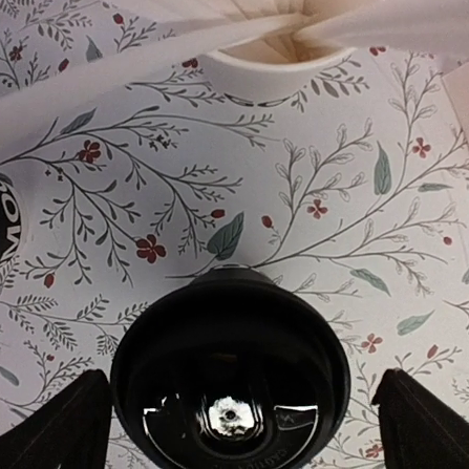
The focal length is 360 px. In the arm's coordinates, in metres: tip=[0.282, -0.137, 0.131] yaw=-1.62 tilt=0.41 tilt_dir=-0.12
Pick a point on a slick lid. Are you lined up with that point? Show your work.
Slick lid: at (227, 333)
Spot straight below the gripper: (244, 381)
Offset right in the image ≈ -0.006 m
Offset up in the image ≈ 0.016 m
Image right, in the arm's axes = (cos(yaw), sin(yaw)) = (cos(-1.62), sin(-1.62)) = (-0.049, -0.999)
Image up, in the arm's axes = (-sin(yaw), cos(yaw)) = (0.999, -0.049)
Move = offset right × image right + offset up × image up = -0.006 × (-0.049, -0.999) + 0.016 × (0.999, -0.049) = (0.016, 0.005) m
Target = tip + move = (0.282, -0.137) + (0.016, 0.005) = (0.298, -0.132) m
Length of the move = √(0.016² + 0.005²) = 0.017 m
Lined up (within 0.02 m)? 0.017 < 0.02, so yes
